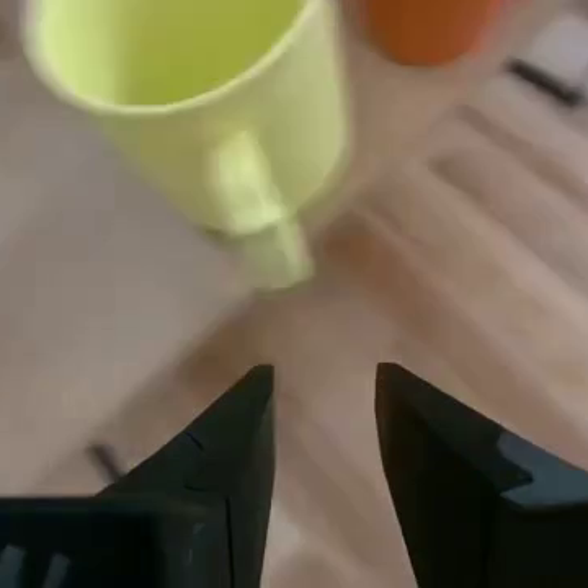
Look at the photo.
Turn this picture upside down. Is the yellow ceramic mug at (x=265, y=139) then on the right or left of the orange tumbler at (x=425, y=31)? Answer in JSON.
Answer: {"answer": "right"}
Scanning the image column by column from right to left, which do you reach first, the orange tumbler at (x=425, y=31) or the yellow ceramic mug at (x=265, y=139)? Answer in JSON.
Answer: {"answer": "the orange tumbler"}
